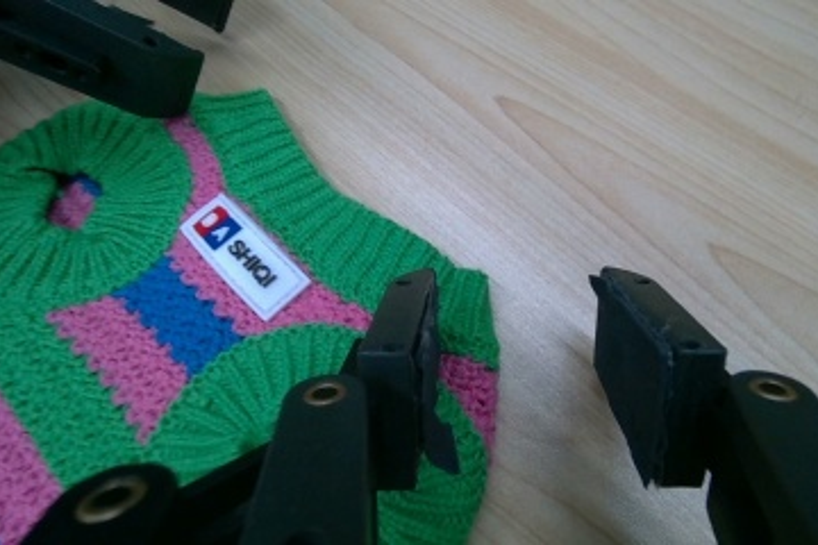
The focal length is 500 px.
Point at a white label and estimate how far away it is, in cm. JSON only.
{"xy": [255, 266], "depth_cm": 11.9}
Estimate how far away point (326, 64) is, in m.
0.163
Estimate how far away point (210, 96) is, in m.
0.148
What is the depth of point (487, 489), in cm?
10.3
